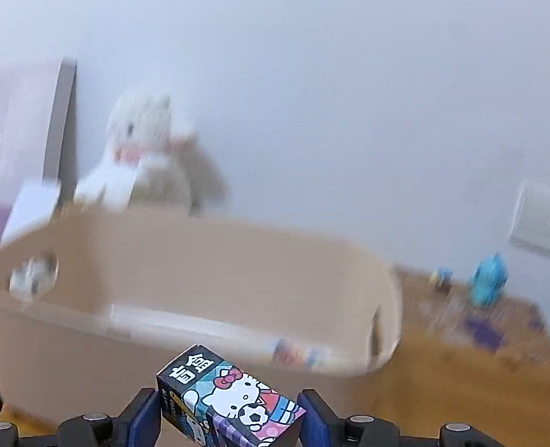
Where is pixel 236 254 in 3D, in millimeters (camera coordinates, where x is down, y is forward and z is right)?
(29, 411, -36)

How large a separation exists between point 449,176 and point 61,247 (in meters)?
0.528

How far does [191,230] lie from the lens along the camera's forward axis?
0.414 m

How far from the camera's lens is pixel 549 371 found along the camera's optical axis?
429mm

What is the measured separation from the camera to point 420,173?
2.075ft

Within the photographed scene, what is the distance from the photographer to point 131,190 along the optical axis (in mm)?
558

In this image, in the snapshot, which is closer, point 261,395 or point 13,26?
point 261,395

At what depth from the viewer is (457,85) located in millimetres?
590

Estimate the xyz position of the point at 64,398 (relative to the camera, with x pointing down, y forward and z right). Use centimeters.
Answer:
(11.0, 24.2, -13.5)

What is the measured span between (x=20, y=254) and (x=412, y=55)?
1.871ft

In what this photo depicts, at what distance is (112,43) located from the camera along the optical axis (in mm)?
733

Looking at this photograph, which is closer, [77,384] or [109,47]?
[77,384]

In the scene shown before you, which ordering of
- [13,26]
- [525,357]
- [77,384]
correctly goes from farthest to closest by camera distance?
[13,26] > [525,357] > [77,384]

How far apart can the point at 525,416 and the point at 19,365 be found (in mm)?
444

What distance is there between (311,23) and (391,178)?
26.7 cm

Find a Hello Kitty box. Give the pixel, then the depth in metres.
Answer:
(231, 415), 0.109 metres

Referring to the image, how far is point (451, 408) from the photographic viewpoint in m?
0.359

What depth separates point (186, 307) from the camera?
0.429m
